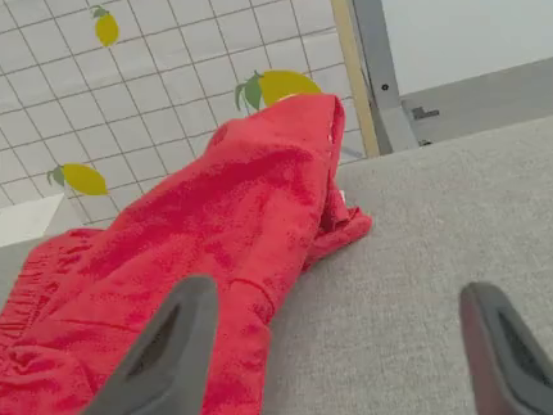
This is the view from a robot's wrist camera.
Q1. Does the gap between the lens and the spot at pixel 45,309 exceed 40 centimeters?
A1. no

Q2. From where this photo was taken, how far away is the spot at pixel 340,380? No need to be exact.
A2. 24 centimeters

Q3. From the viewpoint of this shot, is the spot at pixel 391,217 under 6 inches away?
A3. no

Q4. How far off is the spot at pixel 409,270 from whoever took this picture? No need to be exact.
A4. 29 centimeters

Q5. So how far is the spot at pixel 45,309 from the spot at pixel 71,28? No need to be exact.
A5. 62 centimeters

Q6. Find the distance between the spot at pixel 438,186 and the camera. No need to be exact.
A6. 34 centimeters

